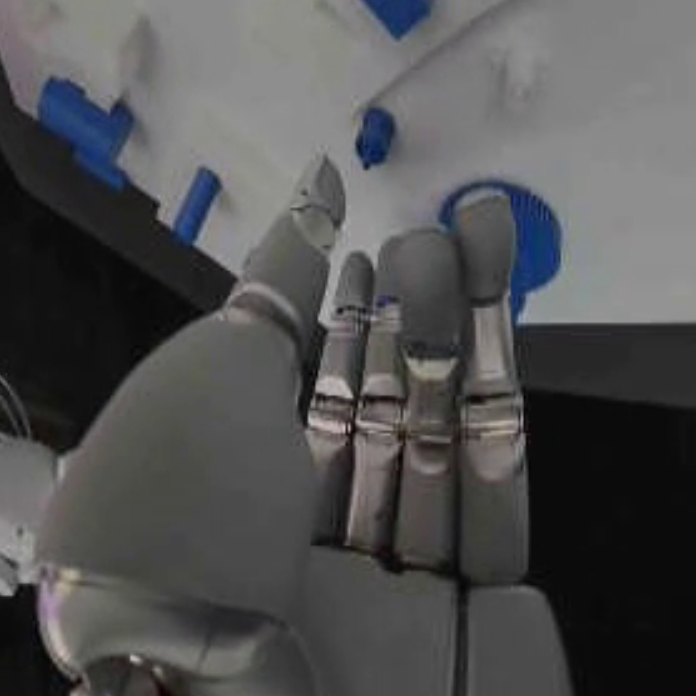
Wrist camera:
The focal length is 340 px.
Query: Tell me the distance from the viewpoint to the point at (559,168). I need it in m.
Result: 0.112 m
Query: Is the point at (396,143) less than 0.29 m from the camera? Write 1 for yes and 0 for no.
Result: 1
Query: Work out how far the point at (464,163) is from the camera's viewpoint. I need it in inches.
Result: 5.2 in
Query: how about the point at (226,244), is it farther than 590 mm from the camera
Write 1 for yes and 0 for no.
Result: 0
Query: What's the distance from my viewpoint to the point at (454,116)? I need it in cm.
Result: 11.4 cm
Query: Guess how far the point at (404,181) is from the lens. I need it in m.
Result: 0.151 m
